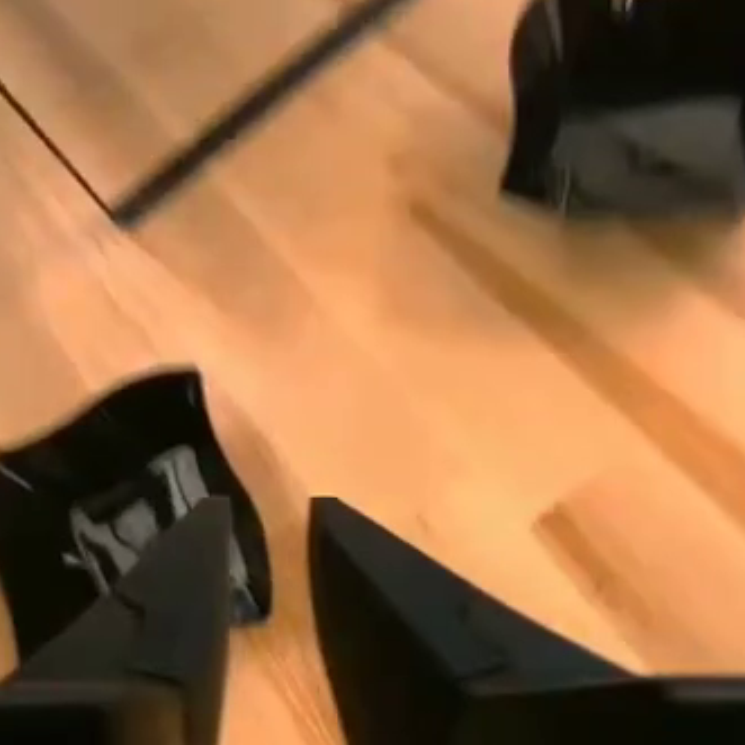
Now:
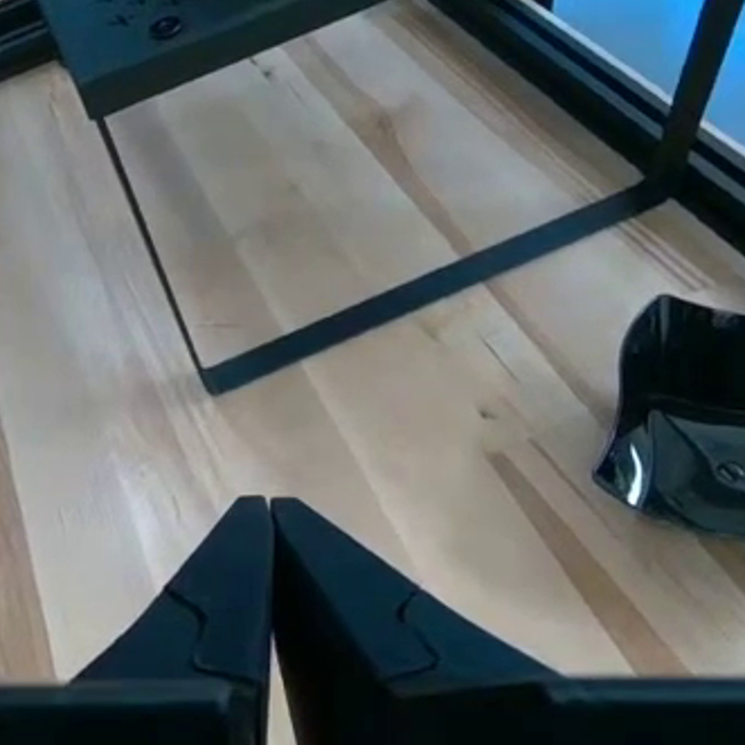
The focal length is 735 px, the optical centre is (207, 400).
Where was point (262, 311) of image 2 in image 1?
[155, 129]
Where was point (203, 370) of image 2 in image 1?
[109, 209]
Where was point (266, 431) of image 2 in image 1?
[185, 249]
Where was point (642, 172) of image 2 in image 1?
out of view
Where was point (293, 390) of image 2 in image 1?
[203, 201]
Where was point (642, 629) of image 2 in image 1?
[580, 334]
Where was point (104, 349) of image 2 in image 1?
[12, 217]
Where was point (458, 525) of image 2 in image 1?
[387, 286]
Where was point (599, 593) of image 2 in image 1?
[534, 312]
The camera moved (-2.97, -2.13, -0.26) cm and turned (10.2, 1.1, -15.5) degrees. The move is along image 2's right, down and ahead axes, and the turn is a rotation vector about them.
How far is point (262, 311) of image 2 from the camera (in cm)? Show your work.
In image 1: (155, 129)
Lens distortion: small
With the camera's turn undone = (155, 129) rotated by (-10.2, -1.1, 15.5) degrees = (198, 263)
Disparity in x = 198 - 262 = -64 px
Pixels from centre = 198 - 207 = -9 px
Depth = (focal length · move right - pixels from centre · move ahead) / disparity = (735 · (-2.97) - (-9) · (-0.26)) / (-64) = (-2182.95 - 2.34) / (-64) = -2185.29 / (-64) = 34.1 cm
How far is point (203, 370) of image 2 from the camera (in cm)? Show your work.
In image 1: (109, 209)
Lens distortion: small
With the camera's turn undone = (109, 209) rotated by (-10.2, -1.1, 15.5) degrees = (134, 322)
Disparity in x = 134 - 203 = -69 px
Pixels from centre = 134 - 207 = -73 px
Depth = (focal length · move right - pixels from centre · move ahead) / disparity = (735 · (-2.97) - (-73) · (-0.26)) / (-69) = (-2182.95 - 18.98) / (-69) = -2201.93 / (-69) = 31.9 cm
